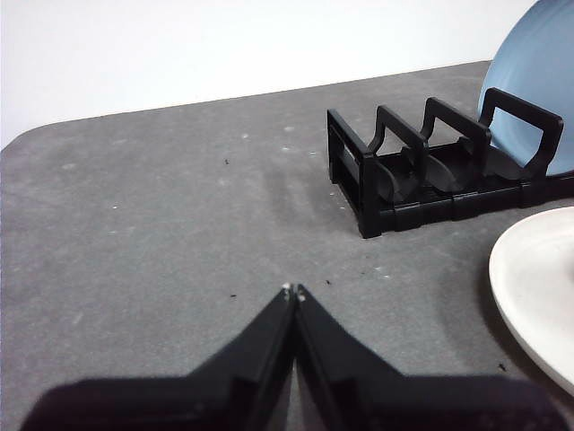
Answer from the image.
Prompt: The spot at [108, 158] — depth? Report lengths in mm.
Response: 552 mm

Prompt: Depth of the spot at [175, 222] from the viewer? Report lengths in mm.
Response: 401 mm

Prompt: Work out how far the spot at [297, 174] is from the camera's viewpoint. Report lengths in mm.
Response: 464 mm

